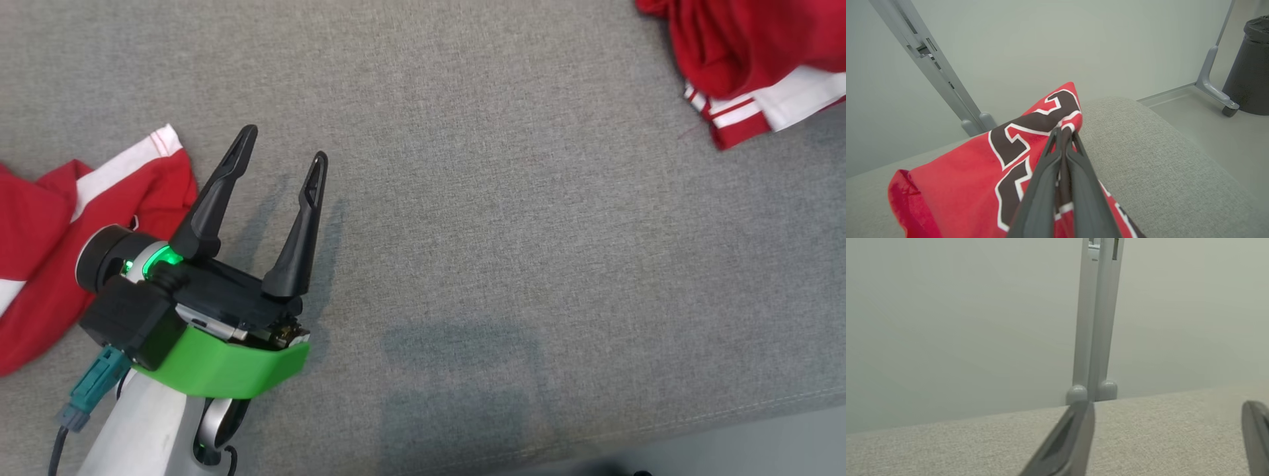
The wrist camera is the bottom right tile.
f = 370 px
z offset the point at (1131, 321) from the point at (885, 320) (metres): 0.13
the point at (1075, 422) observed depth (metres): 0.10
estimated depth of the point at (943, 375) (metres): 0.63
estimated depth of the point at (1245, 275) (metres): 0.74
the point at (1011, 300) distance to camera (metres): 0.62
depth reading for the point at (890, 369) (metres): 0.61
